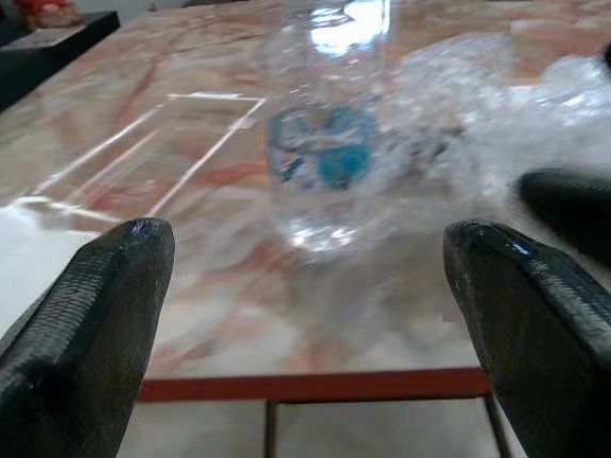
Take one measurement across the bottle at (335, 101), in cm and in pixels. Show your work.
Real size ≈ 4.8 cm
Edge pixels: (268, 100), (374, 103)
Size in pixels = sqrt((374 - 268)^2 + (103 - 100)^2) = 106 px
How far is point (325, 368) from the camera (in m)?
0.177
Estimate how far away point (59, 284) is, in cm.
6.7
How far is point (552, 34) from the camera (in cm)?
50.9
